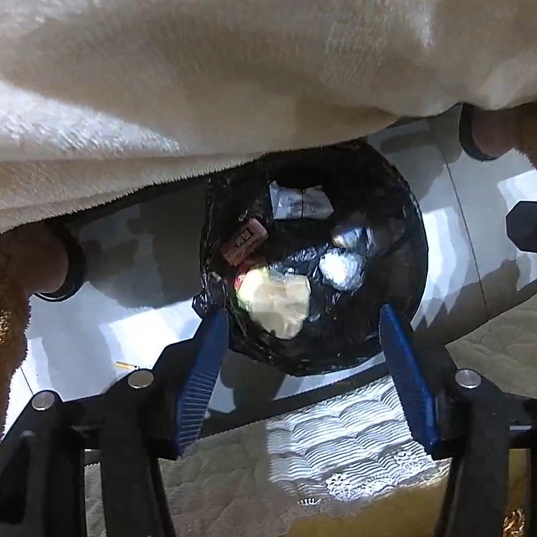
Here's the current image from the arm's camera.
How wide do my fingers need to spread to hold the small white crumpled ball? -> 6.0 cm wide.
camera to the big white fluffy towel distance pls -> Around 7.4 cm.
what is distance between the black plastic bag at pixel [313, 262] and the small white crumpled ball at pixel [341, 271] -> That's roughly 4.0 cm.
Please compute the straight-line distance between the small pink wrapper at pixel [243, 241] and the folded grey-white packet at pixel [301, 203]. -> It's about 9.1 cm.
